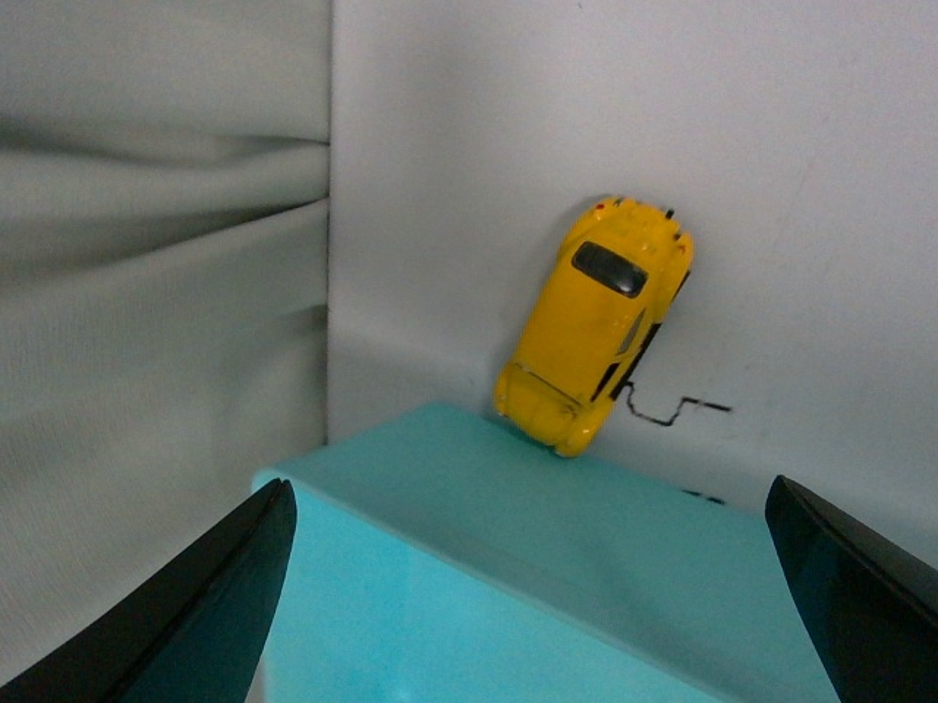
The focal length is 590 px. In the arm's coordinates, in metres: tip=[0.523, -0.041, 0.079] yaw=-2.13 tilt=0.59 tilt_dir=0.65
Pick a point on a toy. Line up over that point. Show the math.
Toy: pixel (595, 322)
Going straight down, the gripper lands at: (699, 311)
Error right in the picture ~ -0.029 m
Error up in the picture ~ -0.001 m
Picture right, in the arm's axes = (cos(yaw), sin(yaw)) = (cos(-2.13), sin(-2.13)) = (-0.531, -0.848)
Picture up, in the arm's axes = (-sin(yaw), cos(yaw)) = (0.848, -0.531)
Move = error right * picture right + error up * picture up = -0.029 * (-0.531, -0.848) + (-0.001) * (0.848, -0.531) = (0.015, 0.025) m
Goal = tip + move = (0.523, -0.041) + (0.015, 0.025) = (0.538, -0.016) m
Length of the move = sqrt(0.015**2 + 0.025**2) = 0.029 m
Lined up to begin with (within 0.02 m)? 0.029 >= 0.02, so no
